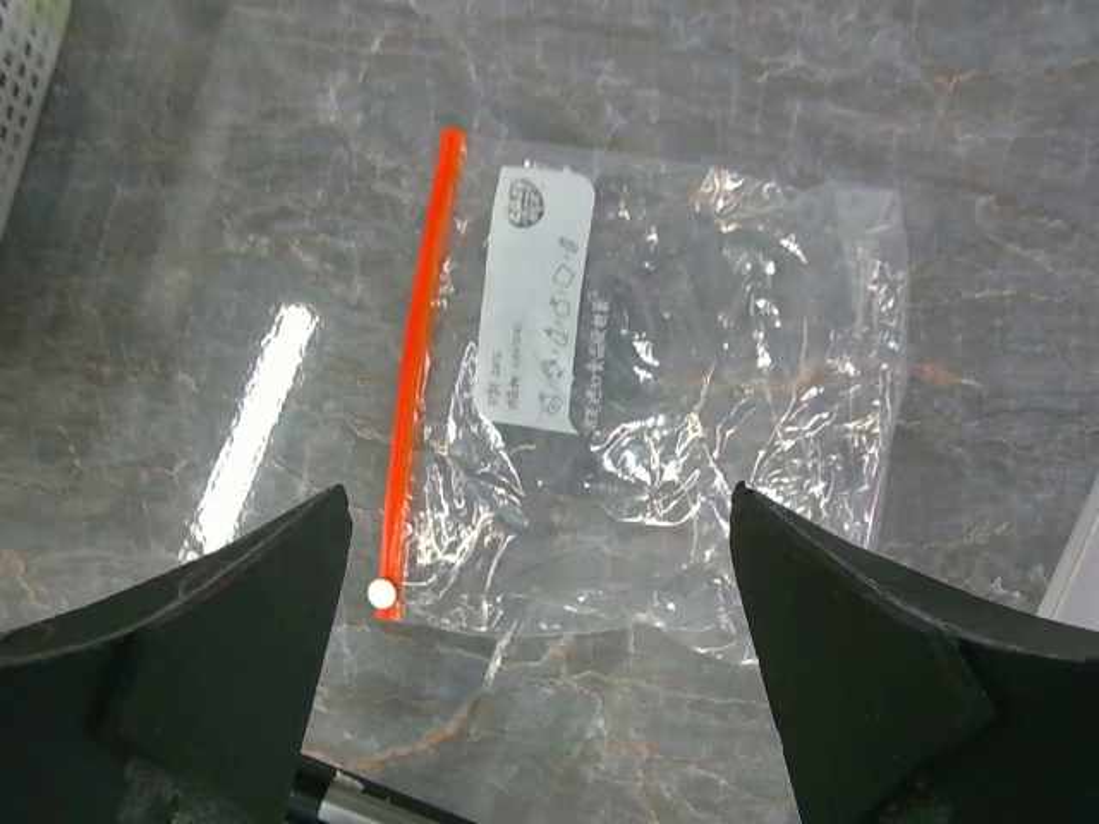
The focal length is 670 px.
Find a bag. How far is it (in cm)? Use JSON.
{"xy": [646, 335], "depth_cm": 36.7}
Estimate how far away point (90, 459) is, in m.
0.359
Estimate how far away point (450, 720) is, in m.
0.368
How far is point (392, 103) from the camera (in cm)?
36.0
